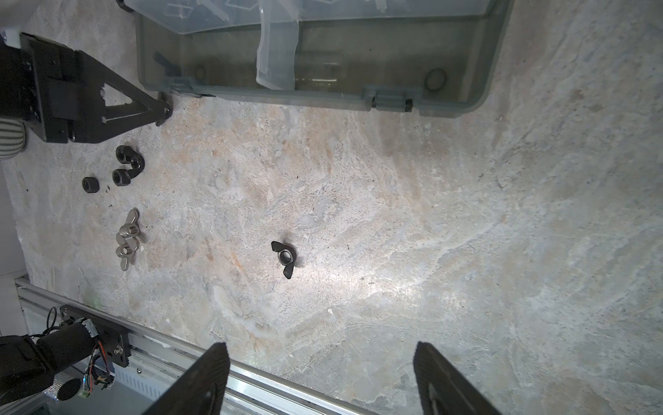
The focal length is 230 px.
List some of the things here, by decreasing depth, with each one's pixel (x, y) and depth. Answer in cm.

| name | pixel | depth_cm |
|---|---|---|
| black nut | [90, 184] | 35.8 |
| black nut | [121, 177] | 32.5 |
| clear plastic organizer box | [301, 52] | 21.2 |

